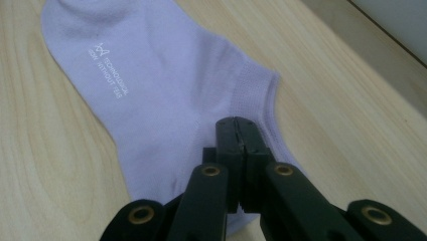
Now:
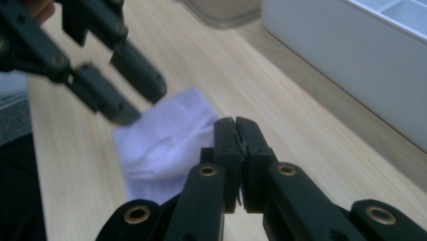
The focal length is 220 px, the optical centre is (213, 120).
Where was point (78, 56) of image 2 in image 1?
out of view
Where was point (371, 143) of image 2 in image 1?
[403, 92]
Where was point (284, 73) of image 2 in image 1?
out of view
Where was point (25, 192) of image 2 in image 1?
out of view
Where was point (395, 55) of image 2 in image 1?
out of view
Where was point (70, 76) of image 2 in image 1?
moved
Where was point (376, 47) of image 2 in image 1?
out of view
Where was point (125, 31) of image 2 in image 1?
moved
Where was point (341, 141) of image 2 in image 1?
[364, 87]
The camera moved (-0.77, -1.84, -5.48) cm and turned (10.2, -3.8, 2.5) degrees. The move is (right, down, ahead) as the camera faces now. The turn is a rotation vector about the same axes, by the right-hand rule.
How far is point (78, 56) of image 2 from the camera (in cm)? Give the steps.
In image 1: out of view, so can't triangulate
Depth by eye ≈ 25.6 cm
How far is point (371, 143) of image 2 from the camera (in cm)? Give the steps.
In image 1: (403, 92)
Lens distortion: small
Corrected for the turn = (403, 92) rotated by (-10.2, 3.8, -2.5) degrees = (427, 122)
Parallax in x = 427 - 371 = 56 px
Pixels from centre = 427 - 213 = 214 px
Depth = (focal length × move right - pixels from centre × move ahead) / parallax = (220 × (-0.77) - 214 × (-5.48)) / 56 = (-169.4 - (-1172.72)) / 56 = 1003.32 / 56 = 17.9 cm
